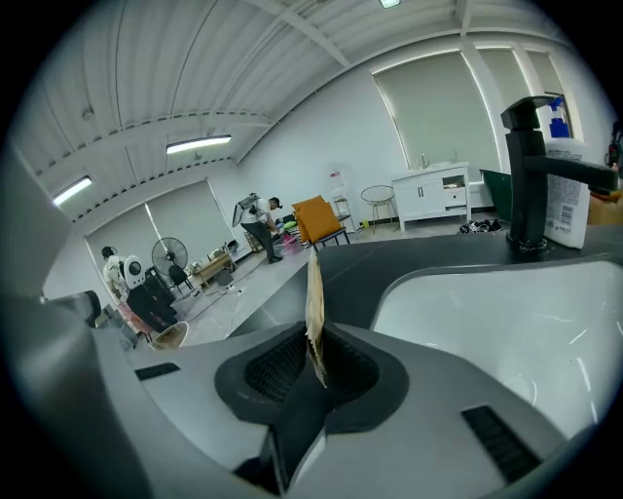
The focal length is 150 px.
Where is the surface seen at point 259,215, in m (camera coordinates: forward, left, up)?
(2.508, 0.990, 0.625)

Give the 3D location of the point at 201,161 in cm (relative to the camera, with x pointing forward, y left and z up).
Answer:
(294.9, 295.3, 234.6)

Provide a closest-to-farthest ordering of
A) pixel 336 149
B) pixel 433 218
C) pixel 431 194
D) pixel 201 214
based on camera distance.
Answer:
pixel 431 194 < pixel 433 218 < pixel 336 149 < pixel 201 214

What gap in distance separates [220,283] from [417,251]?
10.876 feet

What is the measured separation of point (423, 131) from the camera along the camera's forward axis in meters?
1.530

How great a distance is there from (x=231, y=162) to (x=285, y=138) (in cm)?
210.6

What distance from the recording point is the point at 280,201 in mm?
3659

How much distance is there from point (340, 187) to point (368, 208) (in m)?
0.648

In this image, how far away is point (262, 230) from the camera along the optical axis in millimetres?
2691

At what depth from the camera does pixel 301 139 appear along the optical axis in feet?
8.505

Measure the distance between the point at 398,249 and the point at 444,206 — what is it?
2.032 meters

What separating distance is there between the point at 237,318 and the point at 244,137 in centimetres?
396.1

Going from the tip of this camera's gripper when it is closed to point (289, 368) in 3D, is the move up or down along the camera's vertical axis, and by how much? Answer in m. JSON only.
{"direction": "down", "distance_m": 0.022}

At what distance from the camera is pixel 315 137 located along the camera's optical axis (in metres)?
2.431

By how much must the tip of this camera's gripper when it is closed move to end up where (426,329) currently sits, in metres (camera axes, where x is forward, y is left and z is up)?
(0.027, -0.136, -0.038)

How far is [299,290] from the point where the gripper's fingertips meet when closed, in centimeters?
16.7

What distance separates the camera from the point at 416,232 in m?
1.804

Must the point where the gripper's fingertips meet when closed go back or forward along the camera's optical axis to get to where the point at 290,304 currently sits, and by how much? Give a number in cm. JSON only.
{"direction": "forward", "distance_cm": 13.5}

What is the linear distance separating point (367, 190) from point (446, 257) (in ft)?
8.603

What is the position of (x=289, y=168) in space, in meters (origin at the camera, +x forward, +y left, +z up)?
(3.060, 0.568, 1.875)

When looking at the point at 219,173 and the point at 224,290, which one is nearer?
the point at 224,290

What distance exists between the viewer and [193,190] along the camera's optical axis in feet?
10.099

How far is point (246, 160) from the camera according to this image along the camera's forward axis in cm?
357.9

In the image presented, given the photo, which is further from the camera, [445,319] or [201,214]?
[201,214]

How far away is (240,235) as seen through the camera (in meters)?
4.113

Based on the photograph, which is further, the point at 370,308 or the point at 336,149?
the point at 336,149

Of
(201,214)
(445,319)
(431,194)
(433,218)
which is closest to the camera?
(445,319)
